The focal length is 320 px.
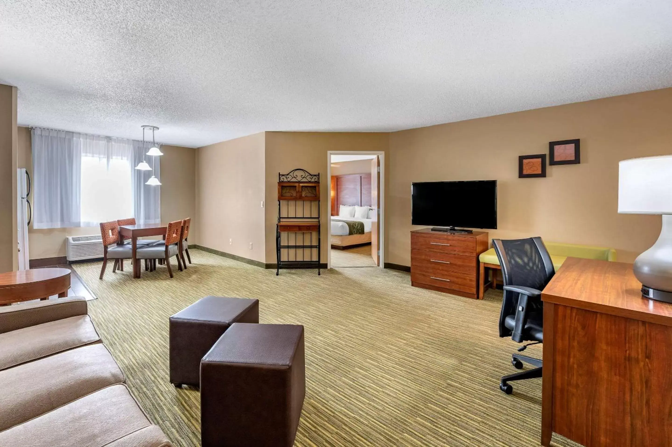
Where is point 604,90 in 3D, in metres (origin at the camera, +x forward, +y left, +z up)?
(3.35, -2.86, 1.42)

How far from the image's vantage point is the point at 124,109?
4176mm

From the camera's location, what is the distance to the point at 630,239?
3490 millimetres

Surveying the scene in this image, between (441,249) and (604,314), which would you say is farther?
(441,249)

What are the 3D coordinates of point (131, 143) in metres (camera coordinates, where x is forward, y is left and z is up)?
(6.41, 4.17, 1.63)

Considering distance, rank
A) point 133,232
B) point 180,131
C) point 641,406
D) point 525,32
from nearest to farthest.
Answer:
point 641,406, point 525,32, point 133,232, point 180,131

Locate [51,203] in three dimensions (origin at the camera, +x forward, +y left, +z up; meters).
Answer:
(5.54, 5.00, 0.35)

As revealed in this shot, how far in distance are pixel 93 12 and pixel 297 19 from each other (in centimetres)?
127

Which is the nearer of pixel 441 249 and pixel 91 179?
pixel 441 249

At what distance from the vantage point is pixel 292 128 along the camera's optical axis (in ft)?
17.1

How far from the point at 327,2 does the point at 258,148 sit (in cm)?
403

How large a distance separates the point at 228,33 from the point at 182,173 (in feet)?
19.0

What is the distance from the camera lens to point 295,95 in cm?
354

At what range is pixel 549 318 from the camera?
1592mm

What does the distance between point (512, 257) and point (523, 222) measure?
88.0 inches

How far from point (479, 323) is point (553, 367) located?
5.65 feet

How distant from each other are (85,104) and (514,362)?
5.40 m

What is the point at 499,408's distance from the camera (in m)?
1.90

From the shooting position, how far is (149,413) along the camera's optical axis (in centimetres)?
182

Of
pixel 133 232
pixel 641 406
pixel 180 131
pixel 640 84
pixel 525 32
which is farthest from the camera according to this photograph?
pixel 180 131

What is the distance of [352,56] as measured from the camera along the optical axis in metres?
2.56

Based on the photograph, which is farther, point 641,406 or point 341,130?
point 341,130

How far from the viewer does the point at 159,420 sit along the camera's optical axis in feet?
5.82
